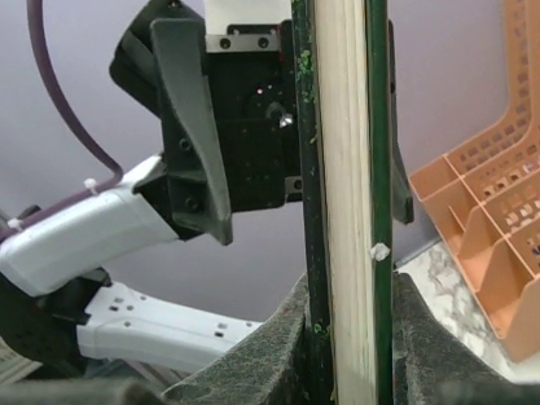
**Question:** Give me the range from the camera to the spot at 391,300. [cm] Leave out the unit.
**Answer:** 9.5

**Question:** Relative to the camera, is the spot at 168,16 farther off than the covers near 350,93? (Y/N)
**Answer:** Y

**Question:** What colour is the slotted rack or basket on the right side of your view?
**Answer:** The slotted rack or basket is a light orange colour.

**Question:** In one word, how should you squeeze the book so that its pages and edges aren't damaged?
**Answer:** Gently

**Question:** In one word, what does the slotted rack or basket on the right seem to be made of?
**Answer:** Plastic

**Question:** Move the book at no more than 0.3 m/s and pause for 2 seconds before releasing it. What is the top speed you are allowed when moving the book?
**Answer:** 0.3 m/s

